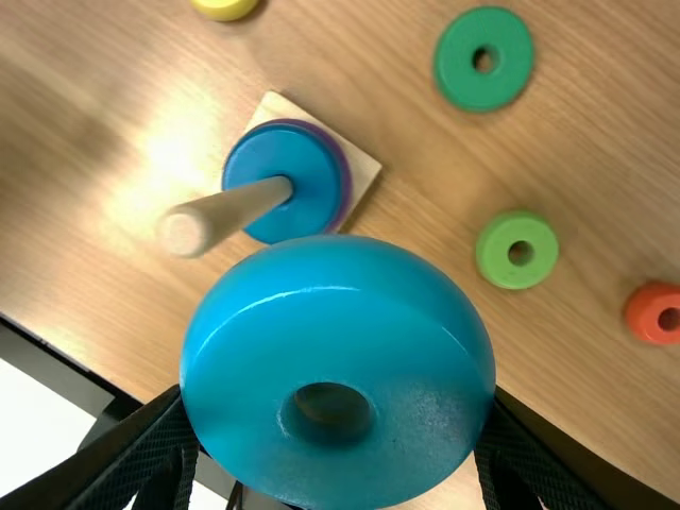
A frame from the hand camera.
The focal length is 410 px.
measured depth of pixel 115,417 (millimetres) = 339
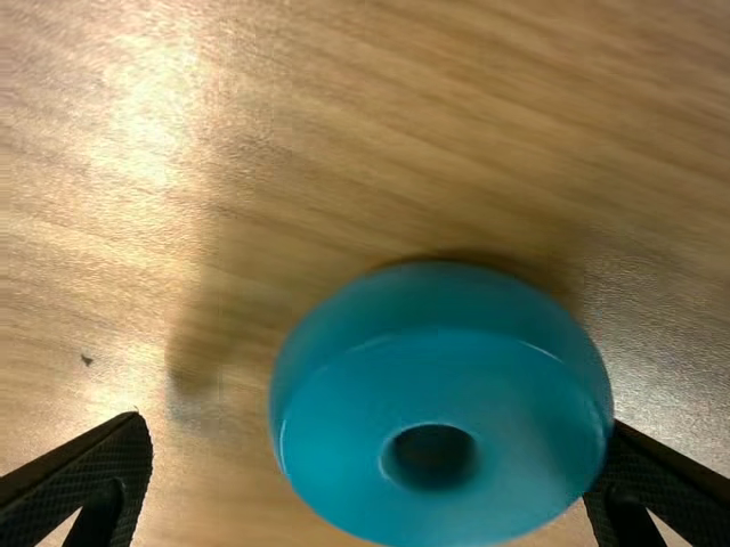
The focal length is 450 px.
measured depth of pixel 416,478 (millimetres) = 81
